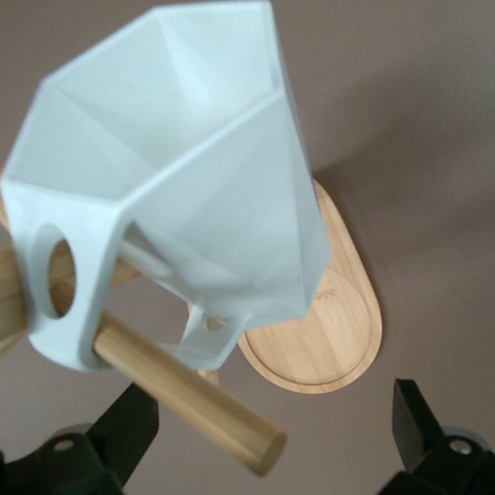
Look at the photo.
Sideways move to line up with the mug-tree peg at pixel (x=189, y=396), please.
Seen from the wrist camera, the mug-tree peg at pixel (x=189, y=396) is offset from the fingertips by 13 mm to the left.
